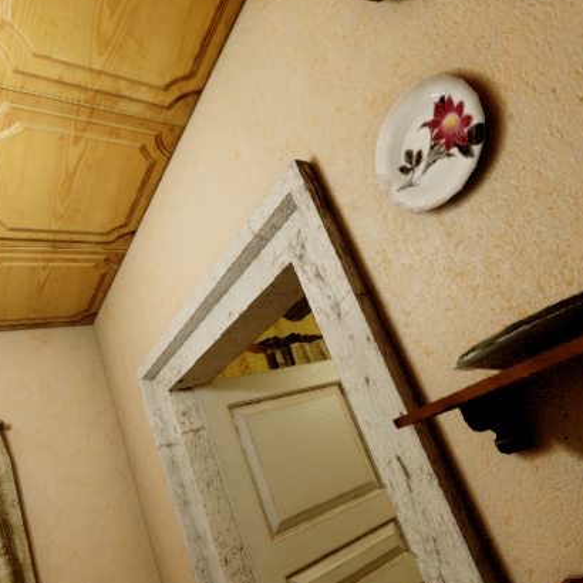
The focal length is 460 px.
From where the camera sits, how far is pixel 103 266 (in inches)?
98.5

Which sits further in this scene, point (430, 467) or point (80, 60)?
point (80, 60)

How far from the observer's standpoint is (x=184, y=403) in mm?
2159

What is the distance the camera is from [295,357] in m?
3.60

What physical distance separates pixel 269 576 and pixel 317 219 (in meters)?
1.60

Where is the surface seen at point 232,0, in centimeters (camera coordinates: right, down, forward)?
(-19, -89, 156)

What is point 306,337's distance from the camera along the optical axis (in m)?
3.85

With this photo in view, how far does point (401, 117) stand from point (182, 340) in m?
1.29

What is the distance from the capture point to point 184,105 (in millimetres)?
1822

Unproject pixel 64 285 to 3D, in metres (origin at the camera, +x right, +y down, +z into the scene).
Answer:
(-1.25, -0.02, 2.52)

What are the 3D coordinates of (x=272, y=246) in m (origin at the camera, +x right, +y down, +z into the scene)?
(-0.06, -0.13, 1.49)

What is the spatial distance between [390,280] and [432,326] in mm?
162

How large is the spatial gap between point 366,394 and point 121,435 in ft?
6.76

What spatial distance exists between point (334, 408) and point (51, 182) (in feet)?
5.96

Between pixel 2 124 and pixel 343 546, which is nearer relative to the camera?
pixel 2 124

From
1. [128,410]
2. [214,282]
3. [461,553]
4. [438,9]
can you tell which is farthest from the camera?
[128,410]

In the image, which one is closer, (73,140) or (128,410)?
(73,140)

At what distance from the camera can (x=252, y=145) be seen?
1.57 m

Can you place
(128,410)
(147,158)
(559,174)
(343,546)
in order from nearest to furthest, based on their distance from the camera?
(559,174)
(147,158)
(343,546)
(128,410)

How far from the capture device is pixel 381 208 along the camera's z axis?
117cm

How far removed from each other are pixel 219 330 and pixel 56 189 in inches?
35.6

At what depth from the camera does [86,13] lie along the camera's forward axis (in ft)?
4.67

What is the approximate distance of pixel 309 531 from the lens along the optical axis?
211 cm
